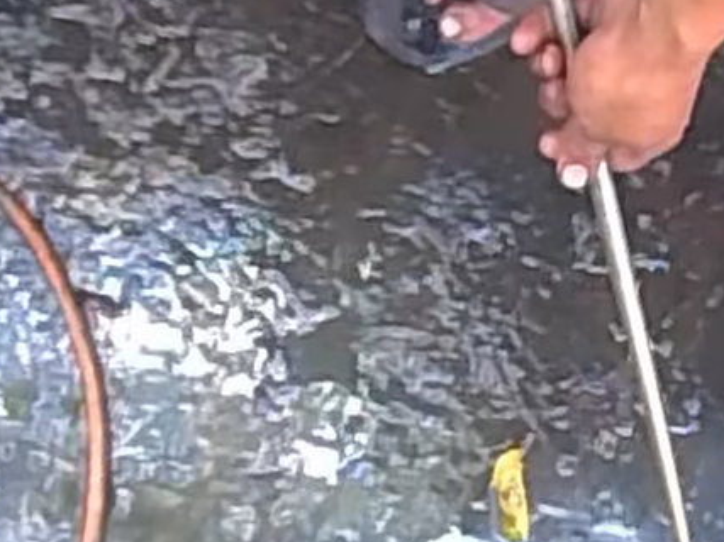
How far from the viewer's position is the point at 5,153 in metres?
1.14

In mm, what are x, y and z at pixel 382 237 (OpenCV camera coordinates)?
(17, -26, 1078)

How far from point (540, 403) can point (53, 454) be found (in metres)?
0.37

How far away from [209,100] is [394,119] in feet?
0.49

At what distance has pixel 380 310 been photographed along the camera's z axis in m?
1.06

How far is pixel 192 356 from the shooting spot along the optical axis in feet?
3.52

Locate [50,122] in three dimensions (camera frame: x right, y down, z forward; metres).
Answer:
(-0.245, -0.116, 1.137)

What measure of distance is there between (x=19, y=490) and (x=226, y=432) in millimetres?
161

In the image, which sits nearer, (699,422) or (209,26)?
(699,422)

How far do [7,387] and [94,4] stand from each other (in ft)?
1.04

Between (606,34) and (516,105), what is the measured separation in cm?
51.4

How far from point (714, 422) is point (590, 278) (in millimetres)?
149

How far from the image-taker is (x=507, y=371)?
1.04 m

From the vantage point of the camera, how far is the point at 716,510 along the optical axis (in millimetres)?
1000

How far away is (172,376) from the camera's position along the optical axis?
42.20 inches

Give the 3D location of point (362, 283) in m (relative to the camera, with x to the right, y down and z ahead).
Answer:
(0.001, 0.010, 1.070)

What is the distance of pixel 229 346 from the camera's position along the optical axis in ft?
3.51

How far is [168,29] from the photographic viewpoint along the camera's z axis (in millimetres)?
1149

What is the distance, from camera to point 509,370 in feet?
3.42
